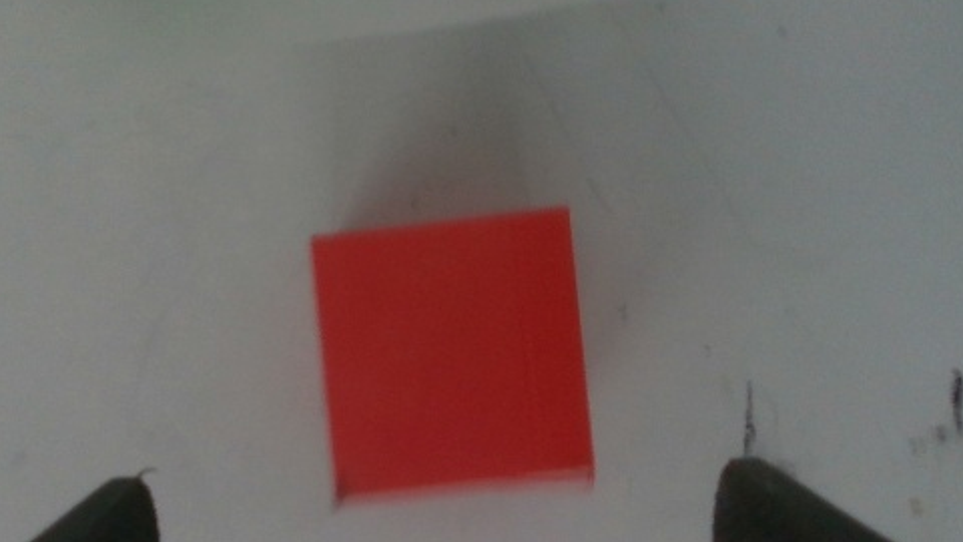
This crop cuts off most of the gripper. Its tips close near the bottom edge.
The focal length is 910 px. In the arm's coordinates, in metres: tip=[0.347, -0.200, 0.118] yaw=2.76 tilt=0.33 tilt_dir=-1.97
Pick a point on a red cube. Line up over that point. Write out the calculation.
Red cube: at (446, 298)
Spot straight below the gripper: (436, 434)
Gap right in the image ≈ 0.003 m
Gap up in the image ≈ 0.027 m
Image right, in the arm's axes = (cos(yaw), sin(yaw)) = (cos(2.76), sin(2.76)) = (-0.928, 0.372)
Image up, in the arm's axes = (-sin(yaw), cos(yaw)) = (-0.372, -0.928)
Move = gap right * image right + gap up * image up = 0.003 * (-0.928, 0.372) + 0.027 * (-0.372, -0.928) = (-0.013, -0.024) m
Target = tip + move = (0.347, -0.200) + (-0.013, -0.024) = (0.334, -0.224) m
Length of the move = sqrt((-0.013)^2 + (-0.024)^2) = 0.027 m
Already lined up (within 0.02 m)? 0.027 >= 0.02, so no
